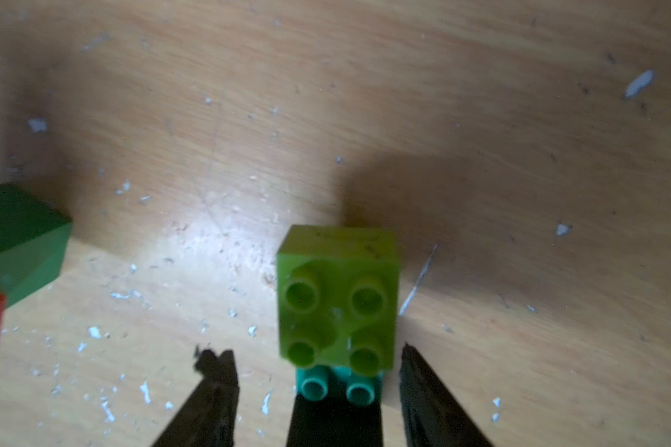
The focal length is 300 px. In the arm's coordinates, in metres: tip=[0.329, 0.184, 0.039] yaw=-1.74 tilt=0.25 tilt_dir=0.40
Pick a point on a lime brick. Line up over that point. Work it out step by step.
Lime brick: pixel (337, 295)
Where the gripper would land: (322, 306)
Offset right in the image ≈ 0.008 m
Offset up in the image ≈ 0.031 m
Image right, in the arm's axes = (cos(yaw), sin(yaw)) = (cos(-1.74), sin(-1.74)) = (-0.168, -0.986)
Image up, in the arm's axes = (-sin(yaw), cos(yaw)) = (0.986, -0.168)
Move = offset right × image right + offset up × image up = 0.008 × (-0.168, -0.986) + 0.031 × (0.986, -0.168) = (0.029, -0.013) m
Target = tip + move = (0.329, 0.184) + (0.029, -0.013) = (0.358, 0.171) m
Distance to move = √(0.029² + (-0.013)²) = 0.032 m
Lined up before the move (within 0.02 m)? 0.032 ≥ 0.02, so no
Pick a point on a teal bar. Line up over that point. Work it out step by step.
Teal bar: pixel (337, 389)
Where the gripper would land: (322, 306)
Offset right in the image ≈ 0.008 m
Offset up in the image ≈ -0.016 m
Image right, in the arm's axes = (cos(yaw), sin(yaw)) = (cos(-1.74), sin(-1.74)) = (-0.168, -0.986)
Image up, in the arm's axes = (-sin(yaw), cos(yaw)) = (0.986, -0.168)
Move = offset right × image right + offset up × image up = 0.008 × (-0.168, -0.986) + (-0.016) × (0.986, -0.168) = (-0.017, -0.005) m
Target = tip + move = (0.329, 0.184) + (-0.017, -0.005) = (0.312, 0.179) m
Distance to move = √((-0.017)² + (-0.005)²) = 0.018 m
Lined up before the move (within 0.02 m)? 0.018 < 0.02, so yes
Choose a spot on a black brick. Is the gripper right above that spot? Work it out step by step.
Black brick: pixel (334, 431)
Where the gripper would land: (322, 306)
Offset right in the image ≈ 0.008 m
Offset up in the image ≈ -0.022 m
Image right, in the arm's axes = (cos(yaw), sin(yaw)) = (cos(-1.74), sin(-1.74)) = (-0.168, -0.986)
Image up, in the arm's axes = (-sin(yaw), cos(yaw)) = (0.986, -0.168)
Move = offset right × image right + offset up × image up = 0.008 × (-0.168, -0.986) + (-0.022) × (0.986, -0.168) = (-0.023, -0.004) m
Target = tip + move = (0.329, 0.184) + (-0.023, -0.004) = (0.306, 0.180) m
Distance to move = √((-0.023)² + (-0.004)²) = 0.023 m
Lined up (within 0.02 m)? 0.023 ≥ 0.02, so no
